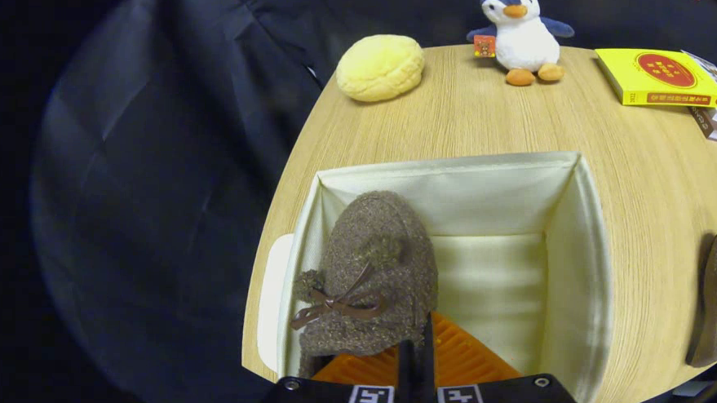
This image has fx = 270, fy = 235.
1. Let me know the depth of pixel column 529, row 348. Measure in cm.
18.7 centimeters
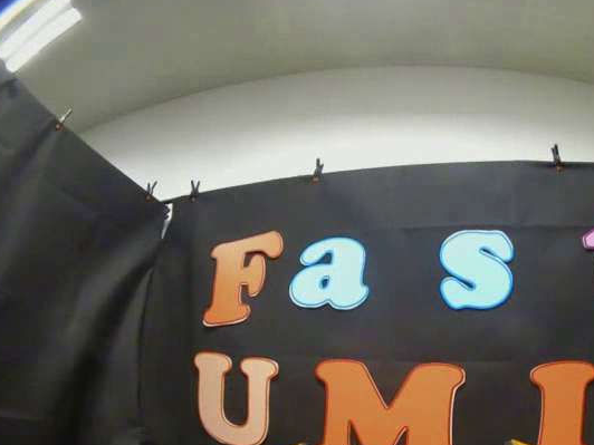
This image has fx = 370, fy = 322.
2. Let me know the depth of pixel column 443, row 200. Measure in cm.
110.3 centimeters
